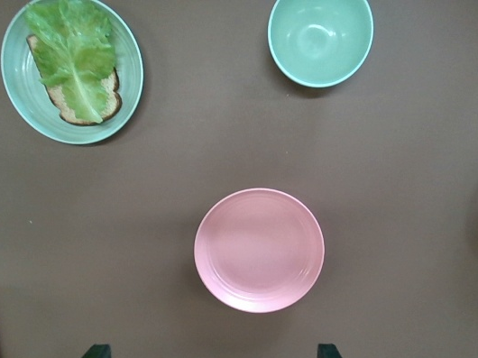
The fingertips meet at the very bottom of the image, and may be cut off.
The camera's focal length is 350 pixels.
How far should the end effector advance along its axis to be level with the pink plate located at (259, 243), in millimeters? The pink plate located at (259, 243): 389 millimeters.
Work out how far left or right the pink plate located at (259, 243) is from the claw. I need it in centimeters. 4.4 centimeters right, more or less.
